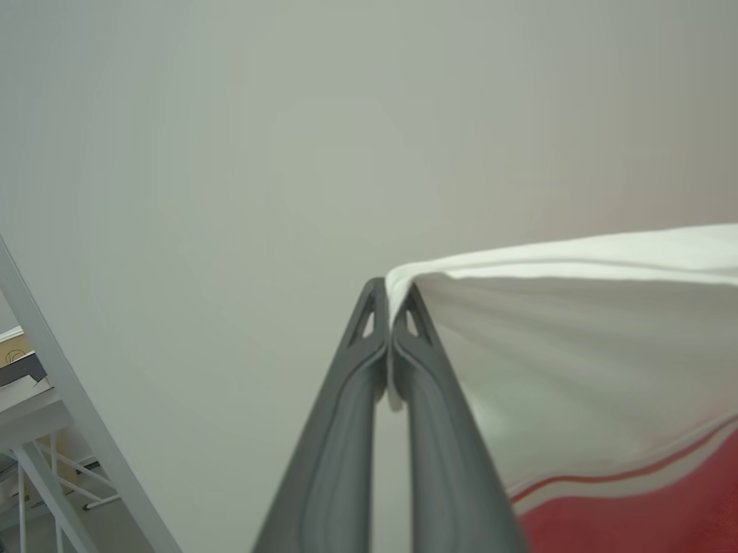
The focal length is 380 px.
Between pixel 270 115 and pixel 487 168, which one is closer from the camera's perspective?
pixel 270 115

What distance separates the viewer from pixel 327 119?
0.297 m

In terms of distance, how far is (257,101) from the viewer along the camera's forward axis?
0.943 feet

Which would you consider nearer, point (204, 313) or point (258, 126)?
point (258, 126)

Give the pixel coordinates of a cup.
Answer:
(6, 352)

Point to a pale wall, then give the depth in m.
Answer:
(267,153), 0.298 m

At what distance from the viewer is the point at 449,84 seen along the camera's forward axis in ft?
0.993

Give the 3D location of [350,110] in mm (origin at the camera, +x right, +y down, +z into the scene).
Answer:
(-14, -135, 298)

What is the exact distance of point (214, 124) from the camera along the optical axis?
11.28 inches

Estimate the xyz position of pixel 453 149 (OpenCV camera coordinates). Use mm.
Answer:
(73, -110, 319)

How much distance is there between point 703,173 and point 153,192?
481mm

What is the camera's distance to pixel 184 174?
0.965 ft

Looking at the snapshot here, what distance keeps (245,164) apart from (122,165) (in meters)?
0.097

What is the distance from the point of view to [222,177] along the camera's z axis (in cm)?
29.7

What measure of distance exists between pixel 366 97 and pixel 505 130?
0.403 feet

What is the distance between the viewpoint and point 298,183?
0.310 metres

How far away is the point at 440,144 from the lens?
31.6 centimetres

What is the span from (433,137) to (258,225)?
0.166 meters
